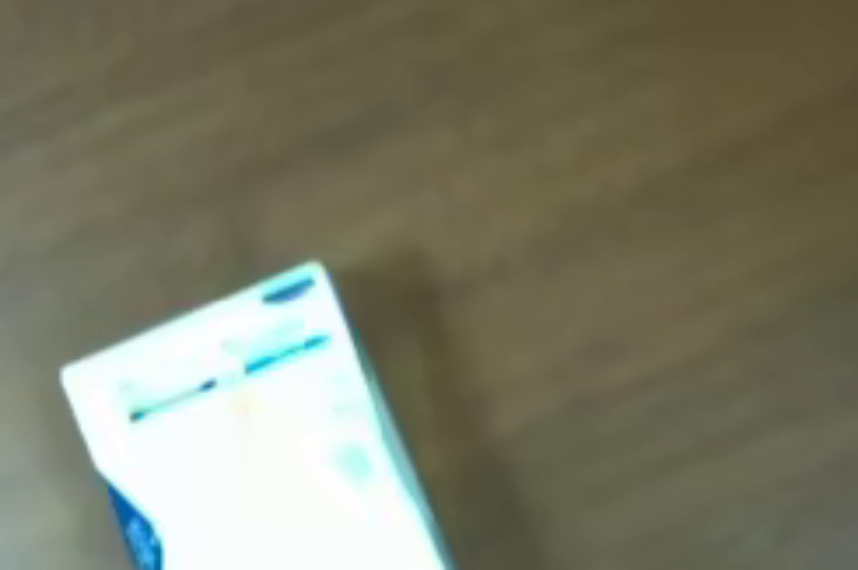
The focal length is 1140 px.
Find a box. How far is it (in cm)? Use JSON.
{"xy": [281, 536], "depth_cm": 31.0}
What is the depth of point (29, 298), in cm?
36.1
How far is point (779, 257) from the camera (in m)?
0.346
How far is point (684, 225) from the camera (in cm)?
34.9
